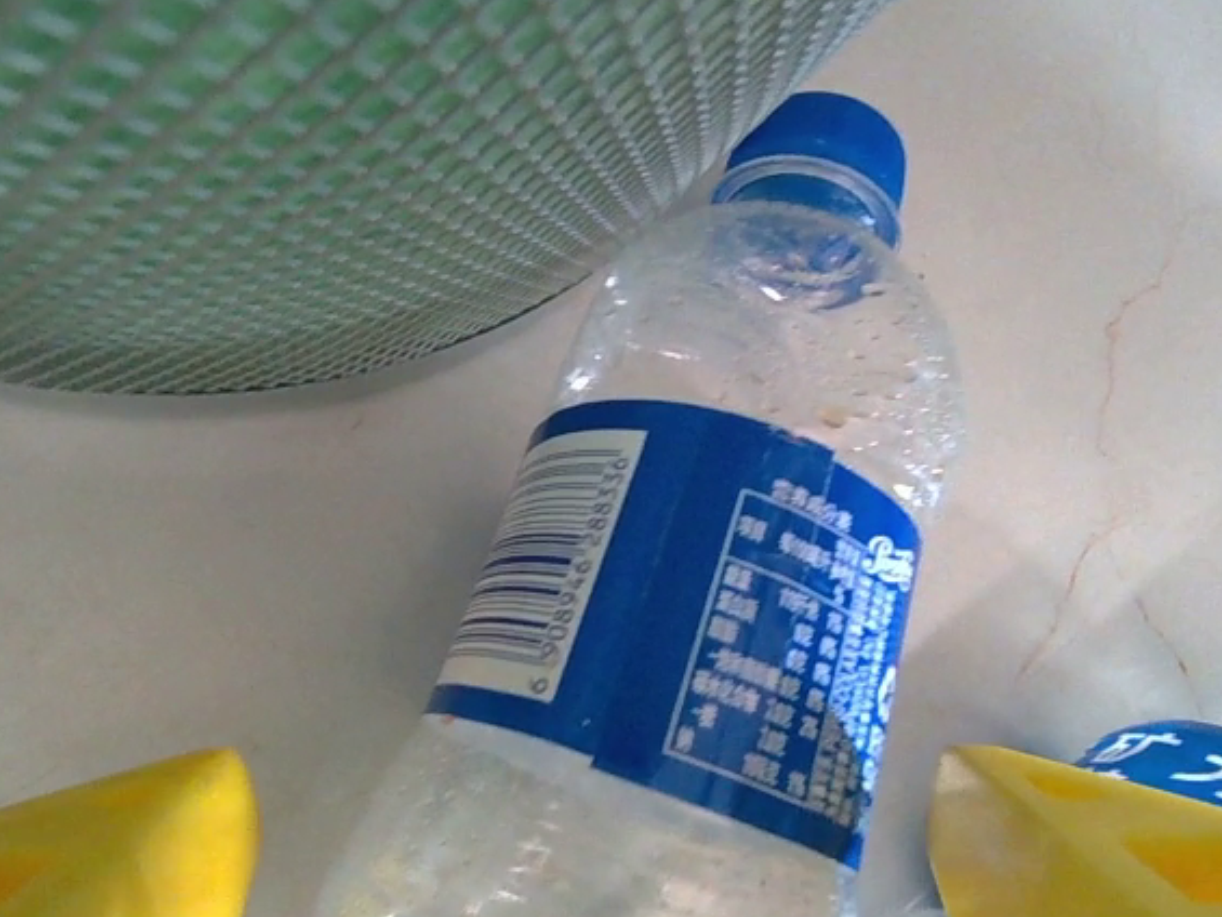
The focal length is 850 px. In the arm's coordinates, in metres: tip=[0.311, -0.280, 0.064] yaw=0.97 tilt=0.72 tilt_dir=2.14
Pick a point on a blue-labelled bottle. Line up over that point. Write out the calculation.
Blue-labelled bottle: pixel (727, 608)
Going straight down, the gripper lands at: (590, 793)
Gap right in the image ≈ 0.011 m
Gap up in the image ≈ 0.020 m
Image right, in the arm's axes = (cos(yaw), sin(yaw)) = (cos(0.97), sin(0.97)) = (0.565, 0.825)
Image up, in the arm's axes = (-sin(yaw), cos(yaw)) = (-0.825, 0.565)
Move = gap right × image right + gap up × image up = 0.011 × (0.565, 0.825) + 0.020 × (-0.825, 0.565) = (-0.010, 0.020) m
Goal = tip + move = (0.311, -0.280) + (-0.010, 0.020) = (0.301, -0.260) m
Length of the move = √((-0.010)² + 0.020²) = 0.022 m
Already lined up (within 0.02 m)? 0.022 ≥ 0.02, so no
